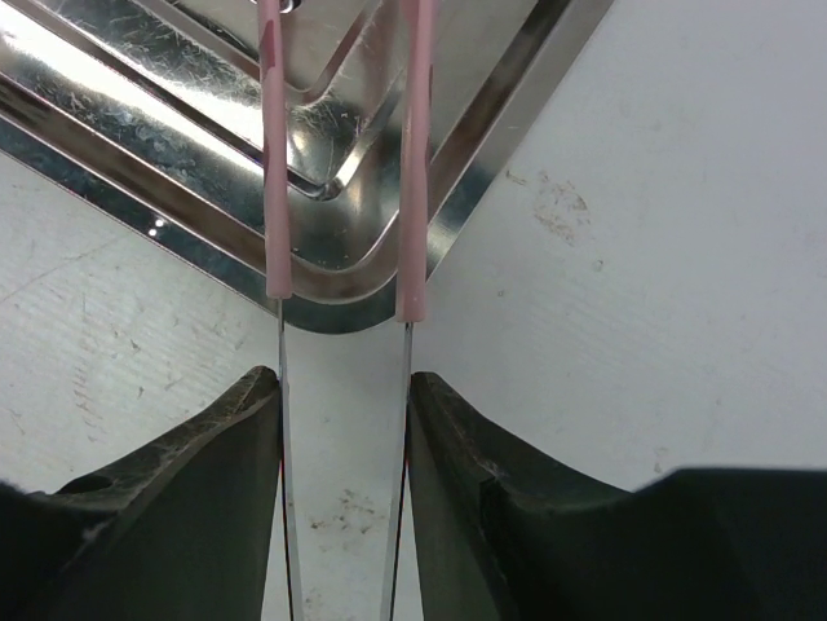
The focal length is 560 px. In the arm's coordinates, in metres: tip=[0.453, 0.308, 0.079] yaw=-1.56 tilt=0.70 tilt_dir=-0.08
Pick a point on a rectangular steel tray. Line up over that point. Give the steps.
Rectangular steel tray: at (105, 87)
Spot straight below the gripper: (333, 336)
Error right in the picture ≈ -0.075 m
Error up in the picture ≈ 0.085 m
Picture right, in the arm's axes = (cos(yaw), sin(yaw)) = (cos(-1.56), sin(-1.56)) = (0.011, -1.000)
Picture up, in the arm's axes = (-sin(yaw), cos(yaw)) = (1.000, 0.011)
Move = error right × picture right + error up × picture up = -0.075 × (0.011, -1.000) + 0.085 × (1.000, 0.011) = (0.084, 0.076) m
Target = tip + move = (0.453, 0.308) + (0.084, 0.076) = (0.537, 0.384) m
Length of the move = √(0.084² + 0.076²) = 0.113 m
Lined up to begin with (within 0.02 m)? 0.113 ≥ 0.02, so no
